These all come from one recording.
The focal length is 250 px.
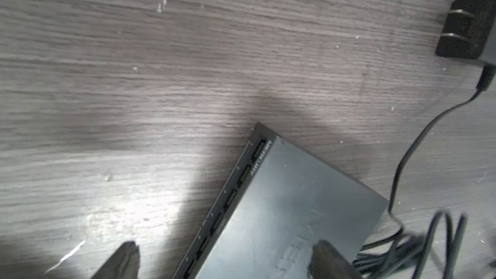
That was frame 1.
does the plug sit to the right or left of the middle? right
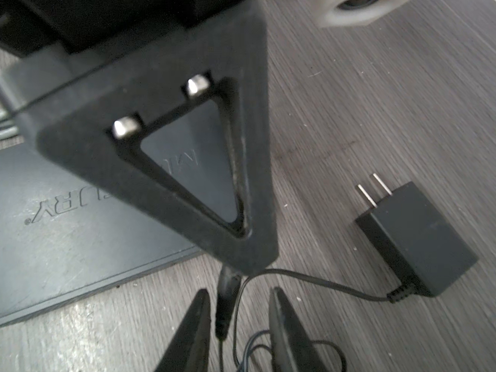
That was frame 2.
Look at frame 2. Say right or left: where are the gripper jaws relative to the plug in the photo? left
